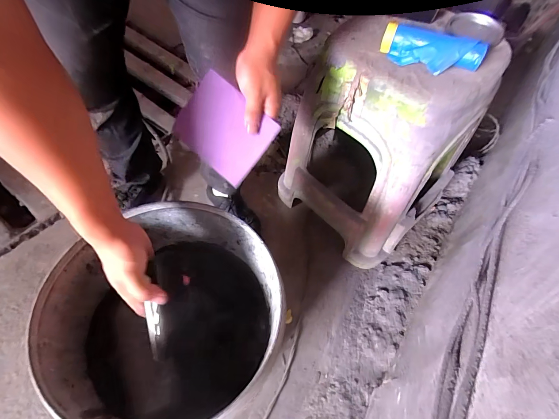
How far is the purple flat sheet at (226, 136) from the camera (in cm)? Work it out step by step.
Edge pixels: (188, 100), (260, 159)
Real span ~ 13.7 cm
Span in the image = sqrt((260 - 188)**2 + (159 - 100)**2) = 93 px
Focal length ~ 300 px
Distance from the camera = focal length * real span / span in the image = 300 * 13.7 / 93 = 44.2 cm
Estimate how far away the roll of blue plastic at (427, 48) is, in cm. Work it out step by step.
Edge pixels: (381, 39), (481, 63)
Real span ~ 16.7 cm
Span in the image = sqrt((481 - 381)**2 + (63 - 39)**2) = 103 px
Distance from the camera = focal length * real span / span in the image = 300 * 16.7 / 103 = 48.6 cm
